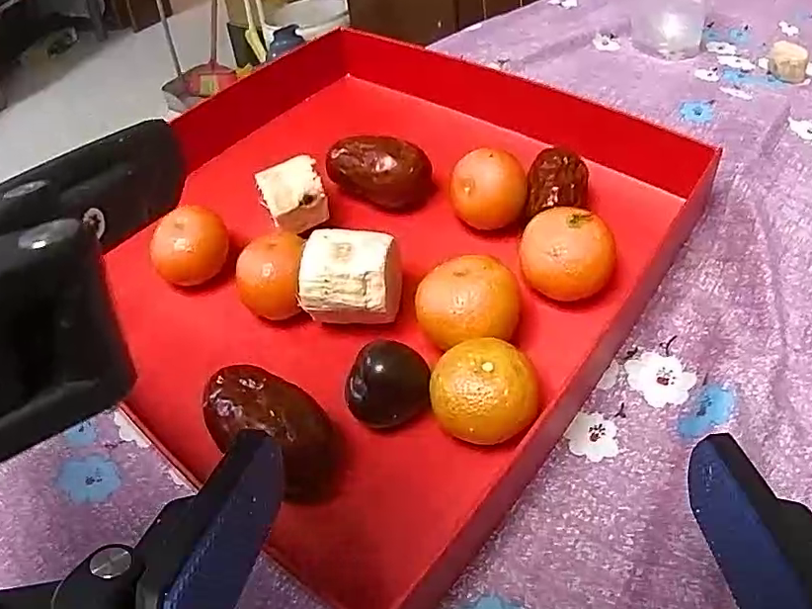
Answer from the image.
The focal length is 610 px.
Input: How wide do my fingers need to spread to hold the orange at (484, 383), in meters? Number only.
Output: 0.032
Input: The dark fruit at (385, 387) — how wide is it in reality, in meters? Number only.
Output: 0.026
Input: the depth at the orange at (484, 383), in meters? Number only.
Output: 0.173
